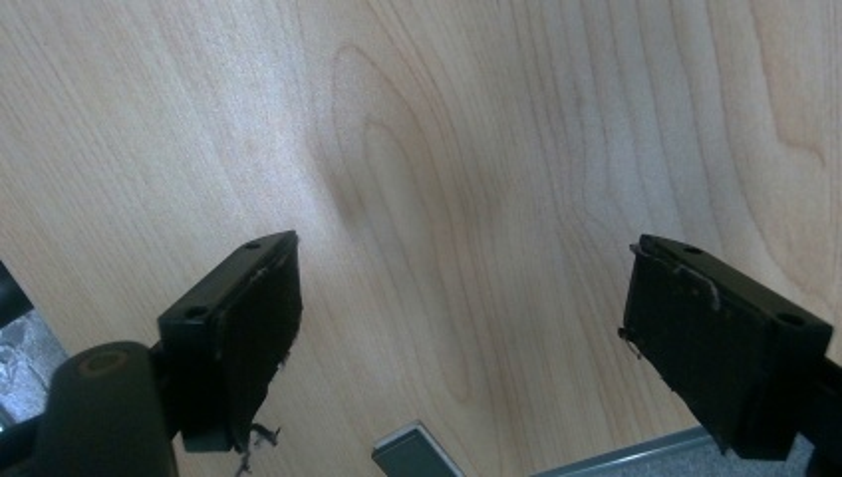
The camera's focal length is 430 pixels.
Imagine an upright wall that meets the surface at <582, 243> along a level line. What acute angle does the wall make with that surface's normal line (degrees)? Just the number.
0

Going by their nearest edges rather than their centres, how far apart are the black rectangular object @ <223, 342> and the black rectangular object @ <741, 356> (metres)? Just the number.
0.085

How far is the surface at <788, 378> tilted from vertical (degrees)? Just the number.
85

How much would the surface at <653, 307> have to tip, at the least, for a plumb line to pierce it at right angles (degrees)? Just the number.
86

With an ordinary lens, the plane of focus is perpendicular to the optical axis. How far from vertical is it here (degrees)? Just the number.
72

